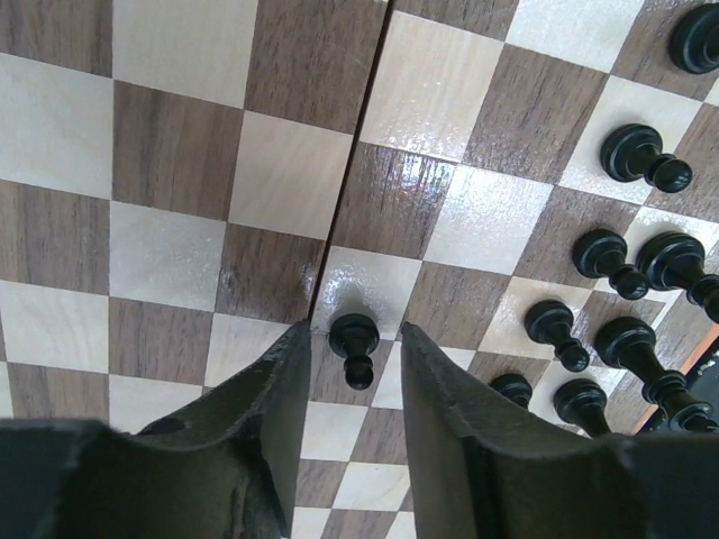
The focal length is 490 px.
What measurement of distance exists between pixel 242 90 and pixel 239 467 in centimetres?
8.9

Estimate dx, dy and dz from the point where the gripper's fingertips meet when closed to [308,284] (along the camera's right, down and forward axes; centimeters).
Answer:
(-1.4, -1.4, -0.4)

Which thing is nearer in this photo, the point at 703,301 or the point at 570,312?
the point at 703,301

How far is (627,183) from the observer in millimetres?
134

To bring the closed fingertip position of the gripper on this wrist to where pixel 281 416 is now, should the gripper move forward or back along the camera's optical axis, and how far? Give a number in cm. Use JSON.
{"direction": "back", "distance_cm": 6.2}

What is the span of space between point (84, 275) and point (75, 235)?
0.042 feet

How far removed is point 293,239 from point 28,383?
0.100m

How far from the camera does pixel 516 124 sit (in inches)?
4.97

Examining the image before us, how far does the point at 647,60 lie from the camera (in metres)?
0.121

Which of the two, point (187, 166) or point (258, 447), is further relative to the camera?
point (187, 166)

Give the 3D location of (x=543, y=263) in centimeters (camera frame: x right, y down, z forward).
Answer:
(5.7, -0.2, 15.0)

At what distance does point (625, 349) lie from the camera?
0.160 m

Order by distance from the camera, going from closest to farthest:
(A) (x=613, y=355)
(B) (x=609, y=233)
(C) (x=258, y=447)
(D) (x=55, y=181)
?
(C) (x=258, y=447)
(D) (x=55, y=181)
(B) (x=609, y=233)
(A) (x=613, y=355)

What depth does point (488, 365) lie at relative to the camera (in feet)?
0.559

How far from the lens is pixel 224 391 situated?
0.091 m

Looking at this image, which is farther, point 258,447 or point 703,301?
point 703,301

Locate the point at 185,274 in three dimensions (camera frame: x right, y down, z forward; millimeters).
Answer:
(-50, 1, 139)

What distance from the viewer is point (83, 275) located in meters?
0.136

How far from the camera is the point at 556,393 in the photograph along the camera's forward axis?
18.2 cm

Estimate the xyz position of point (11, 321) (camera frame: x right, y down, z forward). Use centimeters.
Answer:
(-10.2, 1.5, 14.2)

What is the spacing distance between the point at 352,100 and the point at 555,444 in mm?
89

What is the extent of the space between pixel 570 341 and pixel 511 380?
31 millimetres

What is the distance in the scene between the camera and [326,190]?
0.130 meters

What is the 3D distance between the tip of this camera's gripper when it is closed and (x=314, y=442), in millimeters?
58

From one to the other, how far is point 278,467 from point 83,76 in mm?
96

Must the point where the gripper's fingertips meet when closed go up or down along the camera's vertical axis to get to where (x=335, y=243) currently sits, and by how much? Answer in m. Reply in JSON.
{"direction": "up", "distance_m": 0.026}

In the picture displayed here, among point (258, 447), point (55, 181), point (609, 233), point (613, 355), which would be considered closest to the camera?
point (258, 447)
